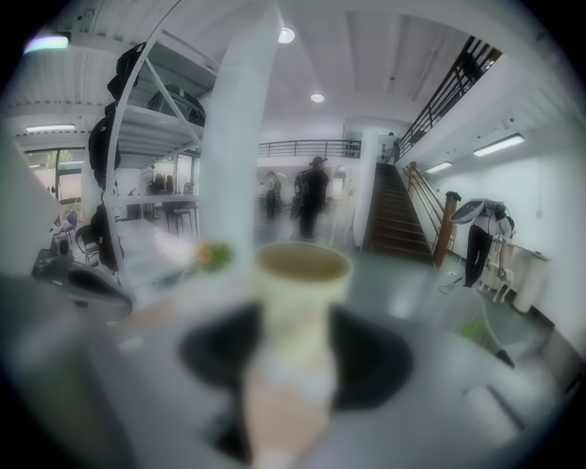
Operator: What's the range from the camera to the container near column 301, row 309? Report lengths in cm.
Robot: 17
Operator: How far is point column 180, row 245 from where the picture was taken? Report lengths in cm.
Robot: 100
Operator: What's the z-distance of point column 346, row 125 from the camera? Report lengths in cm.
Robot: 453
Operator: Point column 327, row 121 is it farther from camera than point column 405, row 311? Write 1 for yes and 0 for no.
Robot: 1
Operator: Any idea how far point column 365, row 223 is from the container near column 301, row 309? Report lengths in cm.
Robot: 239
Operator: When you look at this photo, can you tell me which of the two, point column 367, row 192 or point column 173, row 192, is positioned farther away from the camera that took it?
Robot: point column 173, row 192
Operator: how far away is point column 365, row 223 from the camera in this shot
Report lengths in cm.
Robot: 222
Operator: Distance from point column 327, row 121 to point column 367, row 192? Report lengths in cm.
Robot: 449
